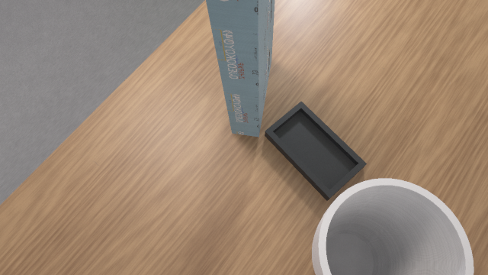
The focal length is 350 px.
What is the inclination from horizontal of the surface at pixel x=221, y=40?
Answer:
90 degrees.
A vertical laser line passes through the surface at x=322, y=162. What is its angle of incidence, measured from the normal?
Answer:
0 degrees.
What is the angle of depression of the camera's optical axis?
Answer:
68 degrees.
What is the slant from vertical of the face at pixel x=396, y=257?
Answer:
10 degrees.
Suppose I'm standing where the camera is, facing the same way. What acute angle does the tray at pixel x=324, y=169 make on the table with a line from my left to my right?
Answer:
49 degrees.
